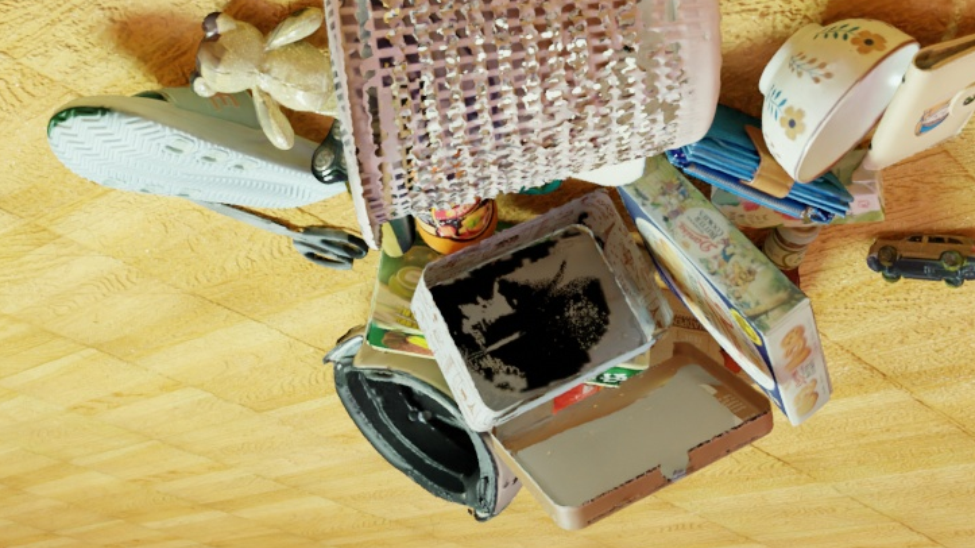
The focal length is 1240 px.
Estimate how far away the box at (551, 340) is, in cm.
94.6
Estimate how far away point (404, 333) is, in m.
1.04
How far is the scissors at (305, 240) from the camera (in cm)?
110.7
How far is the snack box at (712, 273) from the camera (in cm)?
95.3
